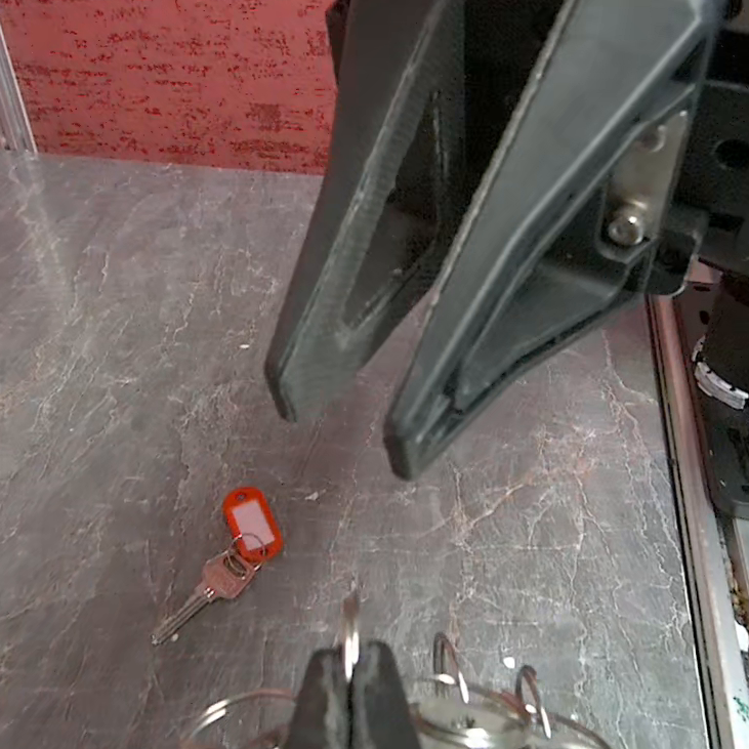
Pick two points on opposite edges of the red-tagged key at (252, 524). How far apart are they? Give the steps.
Physical size ≈ 4.1 cm
Edges: (239, 489), (267, 560)
Size in pixels = √((267 − 239)² + (560 − 489)²) = 76 px
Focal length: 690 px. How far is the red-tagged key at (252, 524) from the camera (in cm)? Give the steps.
Distance = focal length × physical size ÷ size in pixels = 690 × 4.1 ÷ 76 = 37.2 cm
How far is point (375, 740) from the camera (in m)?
0.07
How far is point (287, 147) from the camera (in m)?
0.78
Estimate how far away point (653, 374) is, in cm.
44.2
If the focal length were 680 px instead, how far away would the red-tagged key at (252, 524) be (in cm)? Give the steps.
Distance = focal length × physical size ÷ size in pixels = 680 × 4.1 ÷ 76 = 36.7 cm
